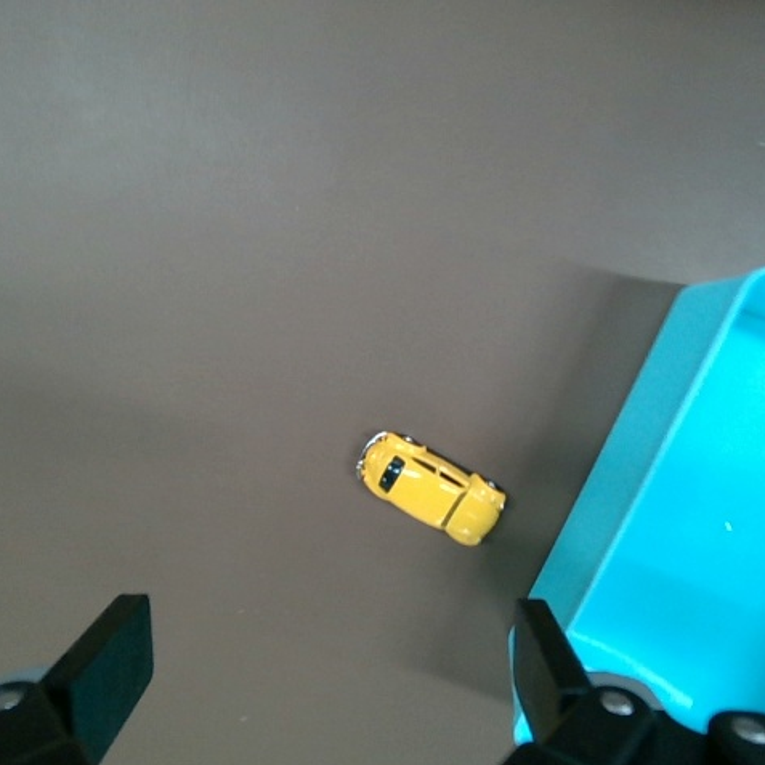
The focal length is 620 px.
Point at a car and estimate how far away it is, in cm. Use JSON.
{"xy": [432, 486], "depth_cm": 42.2}
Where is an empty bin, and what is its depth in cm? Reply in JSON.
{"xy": [760, 530], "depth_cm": 44.6}
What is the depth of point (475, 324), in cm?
43.3
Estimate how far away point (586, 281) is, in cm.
42.4
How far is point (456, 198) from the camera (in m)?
0.418
